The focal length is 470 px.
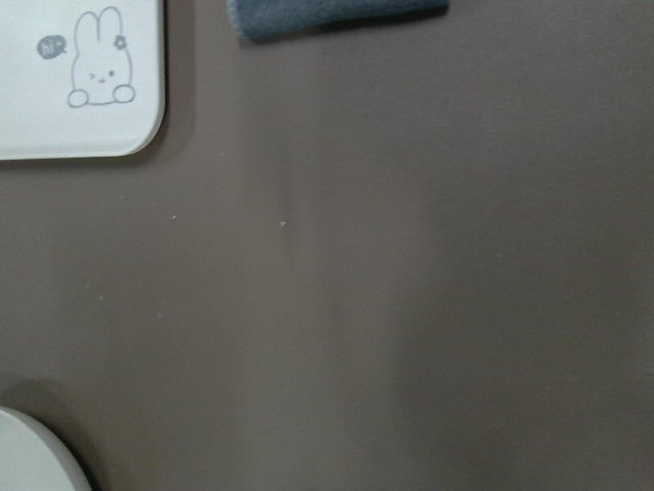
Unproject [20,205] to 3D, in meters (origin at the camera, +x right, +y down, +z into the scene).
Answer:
(-0.235, -0.030, 0.361)

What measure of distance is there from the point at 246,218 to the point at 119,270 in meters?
0.110

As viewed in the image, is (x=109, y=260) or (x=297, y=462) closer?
(x=297, y=462)

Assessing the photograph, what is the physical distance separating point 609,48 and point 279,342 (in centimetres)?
23.2

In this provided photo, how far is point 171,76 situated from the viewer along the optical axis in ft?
0.994

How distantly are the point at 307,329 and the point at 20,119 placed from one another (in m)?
0.262

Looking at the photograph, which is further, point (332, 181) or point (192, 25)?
point (192, 25)

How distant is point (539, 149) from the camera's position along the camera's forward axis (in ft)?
0.755

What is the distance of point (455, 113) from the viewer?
243 mm

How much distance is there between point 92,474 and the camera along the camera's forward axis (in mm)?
359

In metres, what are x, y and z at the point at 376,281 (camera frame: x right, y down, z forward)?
(0.027, 0.021, 0.265)

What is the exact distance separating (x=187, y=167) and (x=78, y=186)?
0.314 ft

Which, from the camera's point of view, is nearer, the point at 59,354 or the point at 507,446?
the point at 507,446

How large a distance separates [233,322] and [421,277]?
125mm

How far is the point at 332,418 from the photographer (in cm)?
28.2

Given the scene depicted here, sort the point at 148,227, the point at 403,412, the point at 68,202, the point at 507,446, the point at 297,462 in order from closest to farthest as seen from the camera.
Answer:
the point at 507,446
the point at 403,412
the point at 297,462
the point at 148,227
the point at 68,202

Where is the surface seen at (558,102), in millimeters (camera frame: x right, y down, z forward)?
(110, -67, 226)

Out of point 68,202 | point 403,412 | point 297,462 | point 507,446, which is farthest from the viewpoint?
point 68,202

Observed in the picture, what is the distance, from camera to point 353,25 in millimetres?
257

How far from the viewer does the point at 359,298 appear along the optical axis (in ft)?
0.884

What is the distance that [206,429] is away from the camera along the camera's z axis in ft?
1.042

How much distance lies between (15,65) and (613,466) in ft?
1.466

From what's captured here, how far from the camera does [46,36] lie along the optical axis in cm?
32.6
